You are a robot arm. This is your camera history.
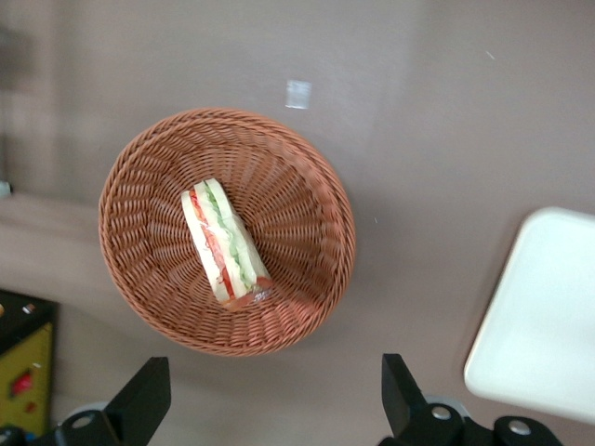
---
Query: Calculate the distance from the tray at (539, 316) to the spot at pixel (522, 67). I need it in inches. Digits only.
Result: 12.3
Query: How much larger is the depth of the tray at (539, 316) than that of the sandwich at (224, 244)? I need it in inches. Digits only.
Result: 3.8
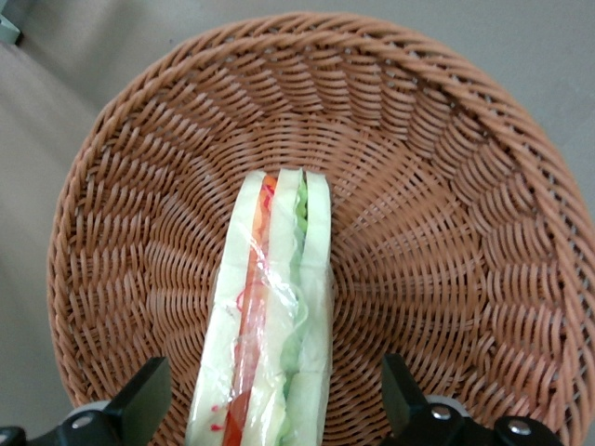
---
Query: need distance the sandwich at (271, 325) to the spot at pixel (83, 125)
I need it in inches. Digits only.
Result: 9.4
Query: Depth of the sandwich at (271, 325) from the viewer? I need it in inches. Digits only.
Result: 5.8
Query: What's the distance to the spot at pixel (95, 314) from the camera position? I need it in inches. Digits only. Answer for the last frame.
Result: 9.3
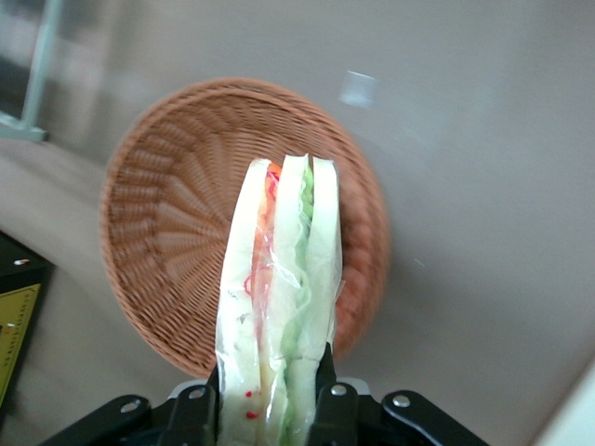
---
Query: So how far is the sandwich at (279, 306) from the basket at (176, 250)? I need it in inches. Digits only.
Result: 11.8
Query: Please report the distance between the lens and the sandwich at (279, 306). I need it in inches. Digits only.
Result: 5.4
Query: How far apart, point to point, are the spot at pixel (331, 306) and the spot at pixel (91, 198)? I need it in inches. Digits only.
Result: 16.2
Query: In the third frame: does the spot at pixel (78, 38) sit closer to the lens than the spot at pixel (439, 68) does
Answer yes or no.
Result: No
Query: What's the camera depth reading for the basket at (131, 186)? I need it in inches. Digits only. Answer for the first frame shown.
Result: 16.5
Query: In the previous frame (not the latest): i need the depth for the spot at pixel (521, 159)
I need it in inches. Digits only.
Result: 6.2
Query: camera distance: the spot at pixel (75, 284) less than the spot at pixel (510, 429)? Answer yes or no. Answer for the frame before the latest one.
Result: No
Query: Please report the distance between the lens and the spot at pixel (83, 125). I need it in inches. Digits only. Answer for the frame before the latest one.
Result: 11.1
